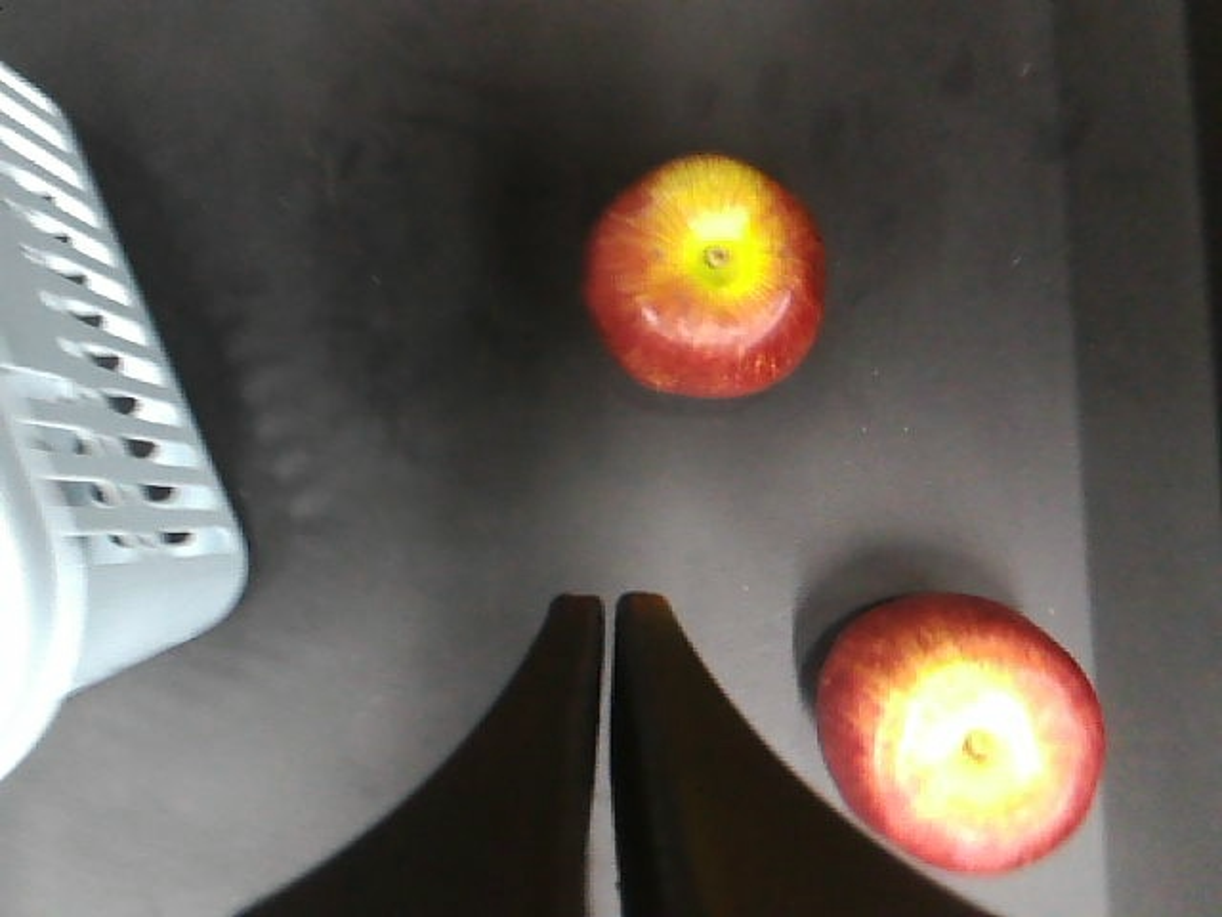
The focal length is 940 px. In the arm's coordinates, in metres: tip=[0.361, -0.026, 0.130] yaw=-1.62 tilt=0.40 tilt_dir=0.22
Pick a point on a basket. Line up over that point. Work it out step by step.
Basket: at (121, 539)
Where the gripper would land: (675, 517)
Gap right in the image ≈ -0.155 m
Gap up in the image ≈ -0.004 m
Image right, in the arm's axes = (cos(yaw), sin(yaw)) = (cos(-1.62), sin(-1.62)) = (-0.049, -0.999)
Image up, in the arm's axes = (-sin(yaw), cos(yaw)) = (0.999, -0.049)
Move = gap right × image right + gap up × image up = -0.155 × (-0.049, -0.999) + (-0.004) × (0.999, -0.049) = (0.004, 0.155) m
New position = tip + move = (0.361, -0.026) + (0.004, 0.155) = (0.365, 0.129) m
Distance to move = √(0.004² + 0.155²) = 0.155 m
Lined up already (within 0.02 m)? 0.155 ≥ 0.02, so no
